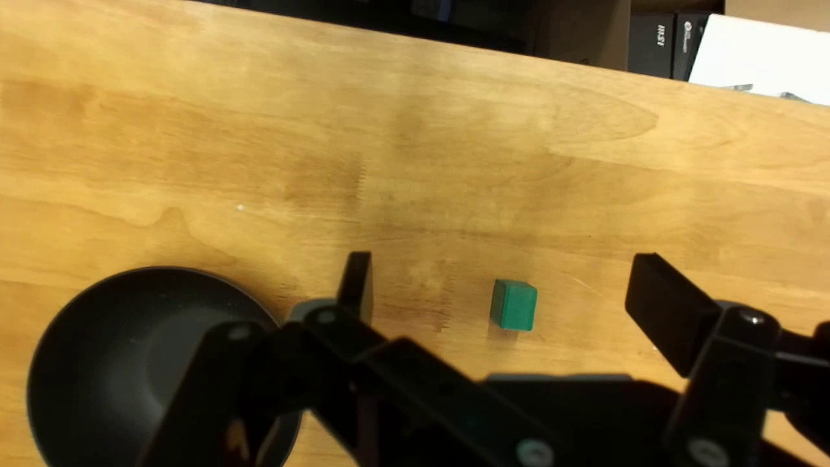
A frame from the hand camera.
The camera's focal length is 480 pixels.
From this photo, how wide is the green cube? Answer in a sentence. The estimated width of the green cube is 1.4 inches.
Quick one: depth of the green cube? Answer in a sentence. The depth of the green cube is 13.9 inches.
